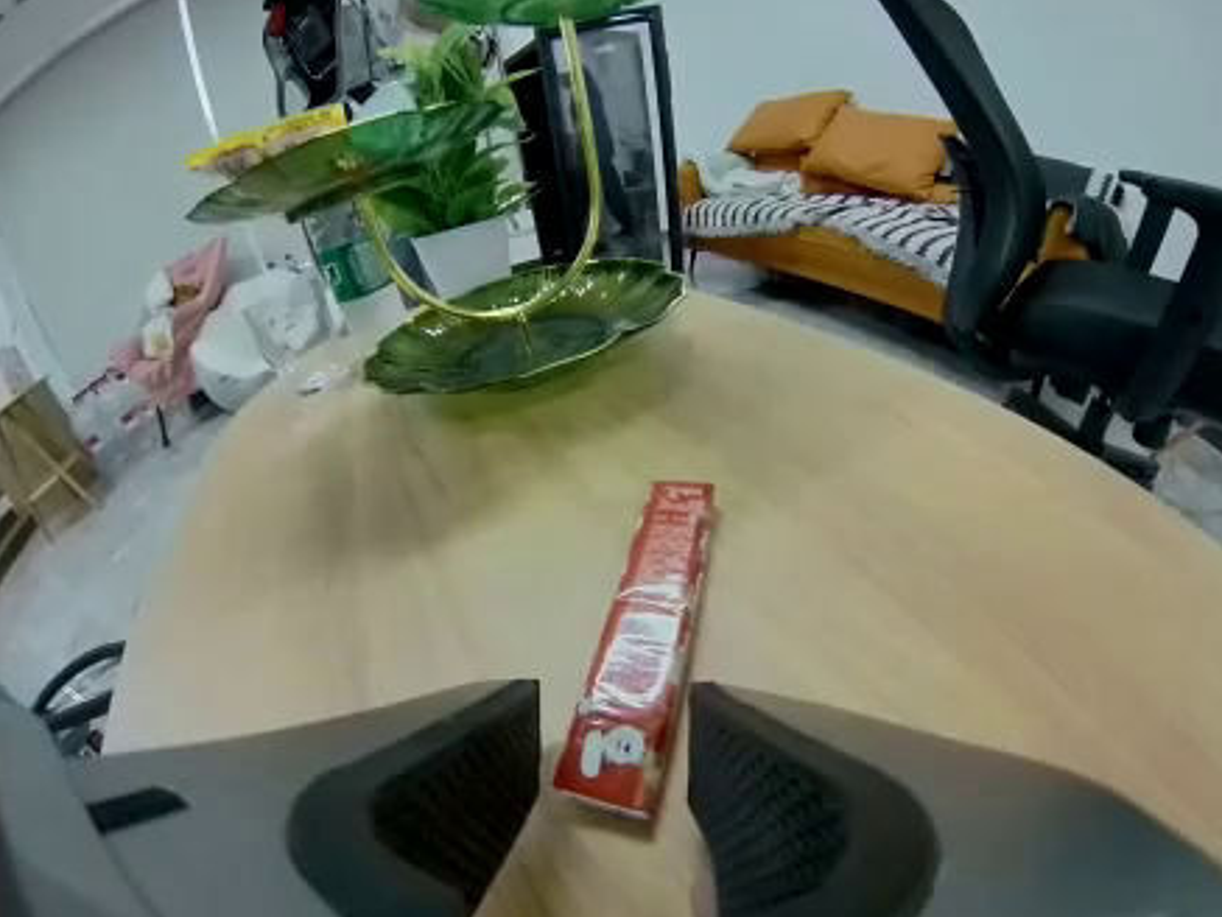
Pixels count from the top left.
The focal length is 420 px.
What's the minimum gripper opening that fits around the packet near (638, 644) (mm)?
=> Somewhere near 29 mm.
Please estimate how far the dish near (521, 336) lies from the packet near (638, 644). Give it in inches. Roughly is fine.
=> approx 11 in
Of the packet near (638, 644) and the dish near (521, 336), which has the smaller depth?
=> It looks like the packet is nearer.
